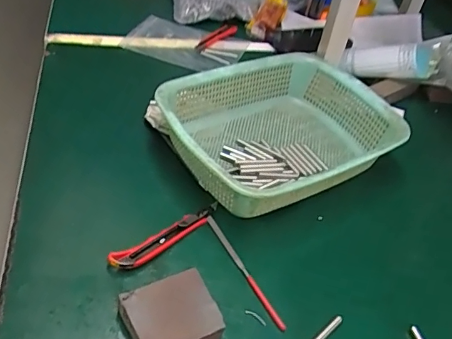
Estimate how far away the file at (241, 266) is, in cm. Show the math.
Edge pixels: (207, 216), (284, 331)
Real size across the line of sight ~ 14.7 cm
Apparent size = sqrt((284 - 207)**2 + (331 - 216)**2) = 138 px
Focal length ~ 490 px
Distance from the camera = focal length * real size / apparent size = 490 * 14.7 / 138 = 52.2 cm
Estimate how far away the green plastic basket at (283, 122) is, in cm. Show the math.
Edge pixels: (185, 165), (381, 97)
Real size across the line of sight ~ 27.5 cm
Apparent size = sqrt((381 - 185)**2 + (165 - 97)**2) = 207 px
Distance from the camera = focal length * real size / apparent size = 490 * 27.5 / 207 = 65.1 cm
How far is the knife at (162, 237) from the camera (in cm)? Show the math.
Edge pixels: (108, 263), (216, 209)
Real size across the line of sight ~ 13.2 cm
Apparent size = sqrt((216 - 108)**2 + (263 - 209)**2) = 121 px
Distance from the camera = focal length * real size / apparent size = 490 * 13.2 / 121 = 53.5 cm
